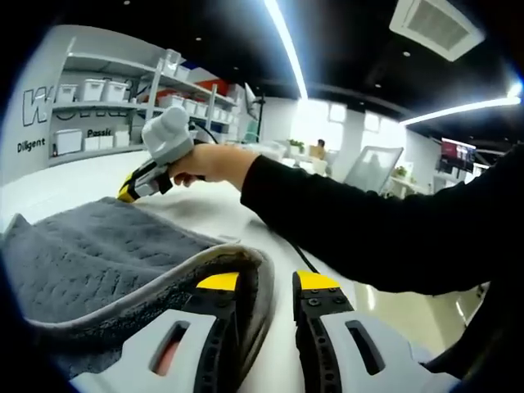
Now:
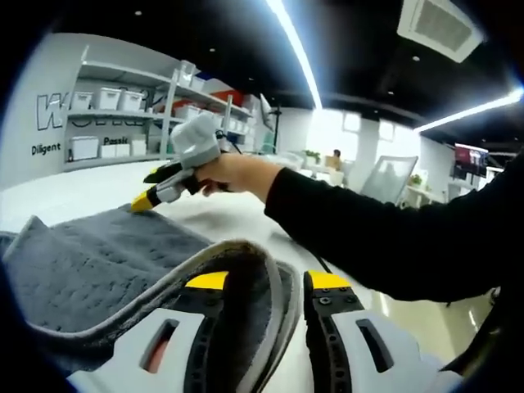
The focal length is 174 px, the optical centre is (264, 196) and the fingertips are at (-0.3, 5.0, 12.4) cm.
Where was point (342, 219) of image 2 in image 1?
[323, 212]
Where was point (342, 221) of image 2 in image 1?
[323, 213]
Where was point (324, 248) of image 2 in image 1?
[306, 239]
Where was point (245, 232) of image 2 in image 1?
[223, 221]
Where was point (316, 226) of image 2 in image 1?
[300, 218]
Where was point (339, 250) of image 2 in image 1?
[322, 241]
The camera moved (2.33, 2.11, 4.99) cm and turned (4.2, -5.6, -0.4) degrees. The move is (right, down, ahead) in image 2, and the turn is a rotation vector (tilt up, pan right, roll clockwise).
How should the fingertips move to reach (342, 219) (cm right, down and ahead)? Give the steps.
Same point in image 1: (323, 212)
Lens distortion: too large to triangulate
Depth ~ 19.8 cm
Right of the camera ~ 9.7 cm
Down from the camera ~ 2.8 cm
From the fingertips = (right, down, depth) - fingertips = (9.7, 2.8, 19.8) - (-0.3, 5.0, 12.4) = (10.0, -2.2, 7.4) cm
If I closed now, would that point be between the fingertips? no
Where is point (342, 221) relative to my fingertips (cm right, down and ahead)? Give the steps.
Same point in image 1: (323, 213)
Lens distortion: too large to triangulate
Depth ~ 19.7 cm
Right of the camera ~ 9.6 cm
Down from the camera ~ 3.1 cm
From the fingertips = (right, down, depth) - fingertips = (9.6, 3.1, 19.7) - (-0.3, 5.0, 12.4) = (9.9, -1.9, 7.3) cm
If I closed now, would that point be between the fingertips? no
